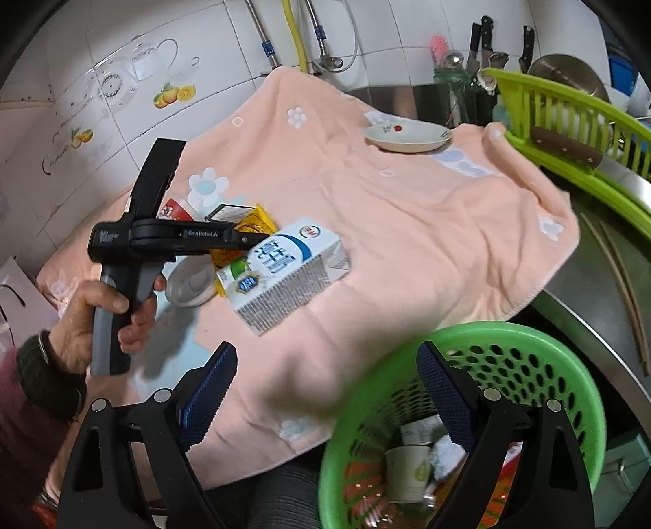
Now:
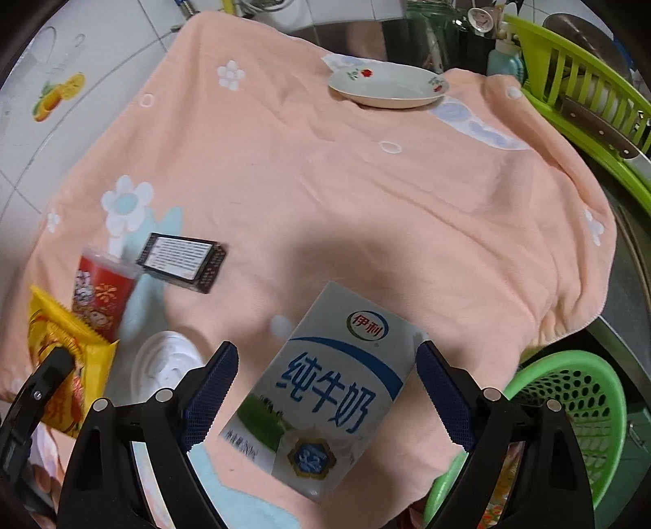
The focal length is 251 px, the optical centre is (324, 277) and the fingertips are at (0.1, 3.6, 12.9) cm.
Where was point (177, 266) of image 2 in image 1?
[232, 218]
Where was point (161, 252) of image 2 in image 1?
[224, 213]
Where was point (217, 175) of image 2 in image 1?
[274, 181]
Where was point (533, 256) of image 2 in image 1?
[462, 229]
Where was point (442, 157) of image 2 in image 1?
[420, 179]
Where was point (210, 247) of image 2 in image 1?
[256, 209]
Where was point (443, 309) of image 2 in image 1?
[374, 250]
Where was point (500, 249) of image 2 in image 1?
[432, 222]
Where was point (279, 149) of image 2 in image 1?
[317, 171]
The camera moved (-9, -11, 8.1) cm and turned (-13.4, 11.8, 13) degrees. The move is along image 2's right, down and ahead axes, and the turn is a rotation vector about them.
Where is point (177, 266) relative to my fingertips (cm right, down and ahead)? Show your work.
In image 1: (232, 218)
Lens distortion: noticeable, but triangulation still works here
Without the rotation = (232, 218) rotated by (13.4, -11.8, -13) degrees = (135, 175)
Parallax in y = 175 − 266 = -91 px
Pixels from centre = 175 − 277 = -102 px
Depth = (focal length × move down − pixels from centre × move ahead) ÷ parallax = (251 × (-11) − (-102) × 8.1) ÷ (-91) = (-2761 − (-826.2)) ÷ (-91) = -1934.8 ÷ (-91) = 21.3 cm
Right of the camera ≈ -14.3 cm
Down from the camera ≈ -1.1 cm
From the fingertips = (right, down, depth) − fingertips = (-14.3, -1.1, 21.3) − (0.1, 3.6, 12.9) = (-14.4, -4.7, 8.4) cm
Between the fingers? no
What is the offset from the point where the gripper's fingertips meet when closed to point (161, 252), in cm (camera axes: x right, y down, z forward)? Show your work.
In image 1: (224, 213)
Lens distortion: noticeable, but triangulation still works here
Without the rotation = (224, 213) rotated by (13.4, -11.8, -13) degrees = (122, 170)
Parallax in y = 170 − 252 = -82 px
Pixels from centre = 170 − 277 = -107 px
Depth = (focal length × move down − pixels from centre × move ahead) ÷ parallax = (251 × (-11) − (-107) × 8.1) ÷ (-82) = (-2761 − (-866.7)) ÷ (-82) = -1894.3 ÷ (-82) = 23.1 cm
Right of the camera ≈ -17.8 cm
Down from the camera ≈ -2.6 cm
From the fingertips = (right, down, depth) − fingertips = (-17.8, -2.6, 23.1) − (0.1, 3.6, 12.9) = (-17.9, -6.2, 10.2) cm
Between the fingers? no
